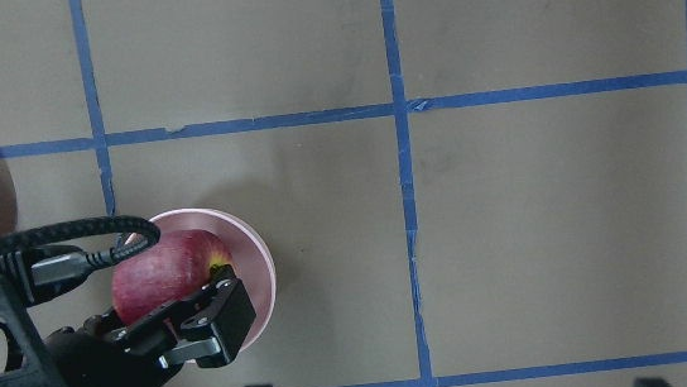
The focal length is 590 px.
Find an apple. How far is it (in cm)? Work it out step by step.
Location: (172, 270)
Edges: (112, 300), (218, 239)
Size in the image = √((218 − 112)² + (300 − 239)²) = 122 px
True size ≈ 8.1 cm
Depth = focal length × true size ÷ size in the image = 590 × 8.1 ÷ 122 = 39.2 cm
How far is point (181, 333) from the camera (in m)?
0.32
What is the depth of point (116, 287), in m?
0.38
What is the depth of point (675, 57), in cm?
46.1
